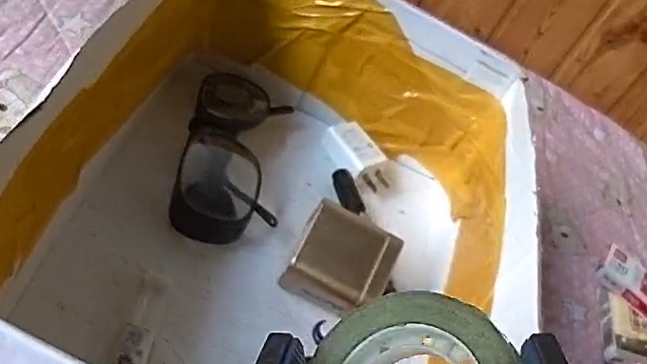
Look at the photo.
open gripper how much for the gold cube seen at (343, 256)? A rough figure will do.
Roughly 0.05 m
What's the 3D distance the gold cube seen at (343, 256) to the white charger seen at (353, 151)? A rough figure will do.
Roughly 0.12 m
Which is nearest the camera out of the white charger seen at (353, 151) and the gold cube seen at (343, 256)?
The gold cube
